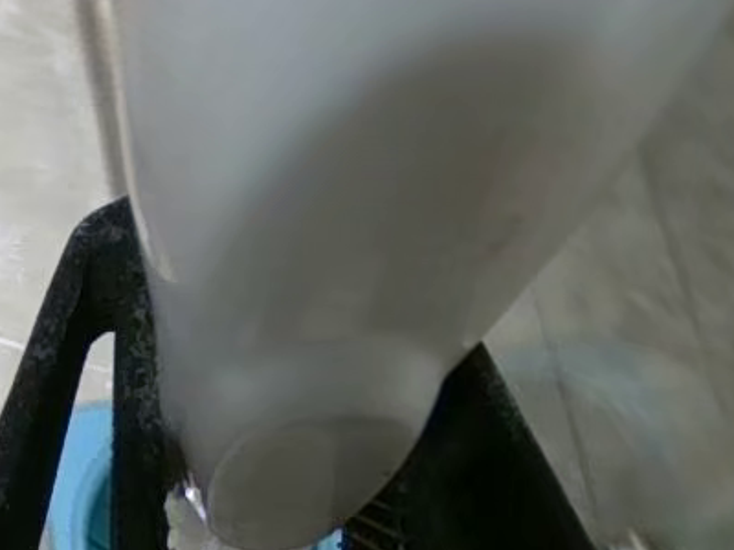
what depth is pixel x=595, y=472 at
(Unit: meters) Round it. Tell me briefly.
Looking through the camera, pixel x=595, y=472 is about 0.61 meters away.
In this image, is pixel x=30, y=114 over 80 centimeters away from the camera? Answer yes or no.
No
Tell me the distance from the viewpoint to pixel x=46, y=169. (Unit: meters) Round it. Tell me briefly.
Looking through the camera, pixel x=46, y=169 is about 0.61 meters away.
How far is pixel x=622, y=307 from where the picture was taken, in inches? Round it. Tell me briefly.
The estimated depth of pixel x=622, y=307 from the camera is 26 inches.
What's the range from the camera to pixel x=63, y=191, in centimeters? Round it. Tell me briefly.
The camera is separated from pixel x=63, y=191 by 61 centimeters.
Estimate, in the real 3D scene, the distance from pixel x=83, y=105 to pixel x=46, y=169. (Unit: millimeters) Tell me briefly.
The Euclidean distance from pixel x=83, y=105 to pixel x=46, y=169 measures 45 millimeters.
